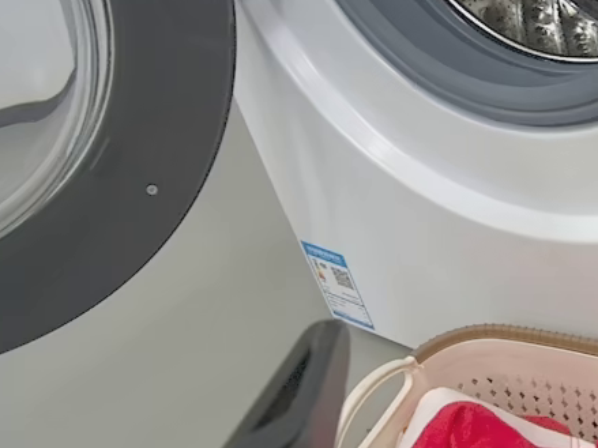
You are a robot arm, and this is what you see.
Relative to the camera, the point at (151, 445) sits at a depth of 30.5 inches.
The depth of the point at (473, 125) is 19.3 inches.
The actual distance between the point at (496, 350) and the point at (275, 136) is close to 11.3 inches.
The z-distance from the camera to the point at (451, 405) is 17.1 inches.
